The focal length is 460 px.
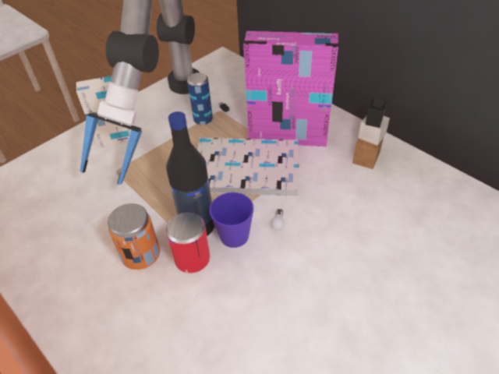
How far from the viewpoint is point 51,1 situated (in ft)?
10.276

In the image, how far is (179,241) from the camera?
0.852 m

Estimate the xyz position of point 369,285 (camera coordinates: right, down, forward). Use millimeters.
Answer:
(233, 191, 898)

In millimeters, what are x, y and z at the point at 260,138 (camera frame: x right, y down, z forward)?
(29, -123, 1172)

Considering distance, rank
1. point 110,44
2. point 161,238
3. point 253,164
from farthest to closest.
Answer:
point 253,164, point 161,238, point 110,44

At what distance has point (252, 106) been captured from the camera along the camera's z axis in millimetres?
1101

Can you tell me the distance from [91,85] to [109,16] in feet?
6.994

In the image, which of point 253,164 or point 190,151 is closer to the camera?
point 190,151

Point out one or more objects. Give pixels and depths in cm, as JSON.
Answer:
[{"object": "box", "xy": [289, 85], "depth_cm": 104.5}, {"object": "block", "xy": [366, 153], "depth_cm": 108.3}]

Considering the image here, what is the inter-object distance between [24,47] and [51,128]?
0.447 meters

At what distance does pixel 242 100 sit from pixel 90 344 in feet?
2.479

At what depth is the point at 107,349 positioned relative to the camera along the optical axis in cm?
83.0

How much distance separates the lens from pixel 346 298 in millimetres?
881

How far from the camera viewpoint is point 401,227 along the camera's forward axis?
38.98 inches

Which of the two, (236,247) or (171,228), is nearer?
(171,228)

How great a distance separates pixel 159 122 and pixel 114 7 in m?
2.150

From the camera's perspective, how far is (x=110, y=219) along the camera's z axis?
0.875 m

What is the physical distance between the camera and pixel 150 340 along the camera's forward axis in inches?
33.03
